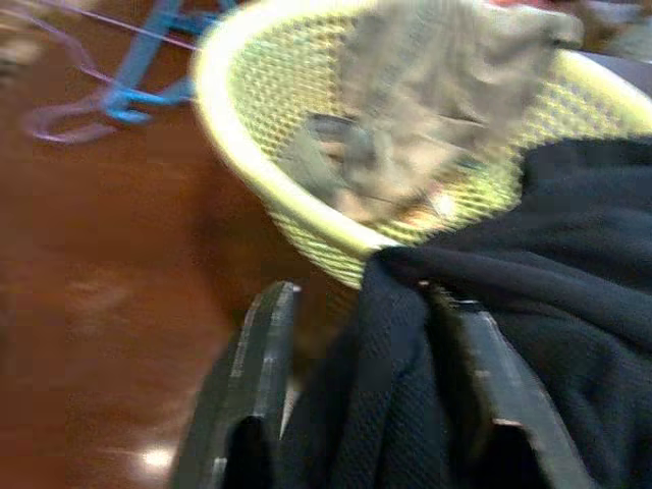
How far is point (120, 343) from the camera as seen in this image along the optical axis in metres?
0.21

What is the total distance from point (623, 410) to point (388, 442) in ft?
0.16

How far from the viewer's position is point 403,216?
0.32m

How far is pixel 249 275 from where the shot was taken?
249mm

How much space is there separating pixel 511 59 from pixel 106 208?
0.33 m

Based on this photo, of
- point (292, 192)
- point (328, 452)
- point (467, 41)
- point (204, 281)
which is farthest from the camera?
point (467, 41)

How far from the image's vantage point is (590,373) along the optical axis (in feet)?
0.28

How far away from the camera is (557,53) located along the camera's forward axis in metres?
0.33

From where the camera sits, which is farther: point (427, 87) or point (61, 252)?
point (427, 87)

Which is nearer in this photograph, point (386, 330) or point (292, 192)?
point (386, 330)

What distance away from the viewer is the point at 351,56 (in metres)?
0.35

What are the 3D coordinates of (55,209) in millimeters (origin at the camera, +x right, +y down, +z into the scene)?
(-177, -24, 265)

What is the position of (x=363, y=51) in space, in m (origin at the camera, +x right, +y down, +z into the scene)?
(0.027, -0.167, 0.356)

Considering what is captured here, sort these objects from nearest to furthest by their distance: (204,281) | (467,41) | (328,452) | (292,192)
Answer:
(328,452) → (292,192) → (204,281) → (467,41)

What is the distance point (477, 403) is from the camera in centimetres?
6.7

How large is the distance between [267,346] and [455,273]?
0.05 meters

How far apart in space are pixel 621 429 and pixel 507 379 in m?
0.03

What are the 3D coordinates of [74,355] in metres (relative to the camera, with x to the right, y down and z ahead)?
(-0.128, 0.054, 0.207)

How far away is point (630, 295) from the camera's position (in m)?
0.10

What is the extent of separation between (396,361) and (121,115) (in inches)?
13.12

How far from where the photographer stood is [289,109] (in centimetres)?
31.7

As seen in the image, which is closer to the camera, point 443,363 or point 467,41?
point 443,363
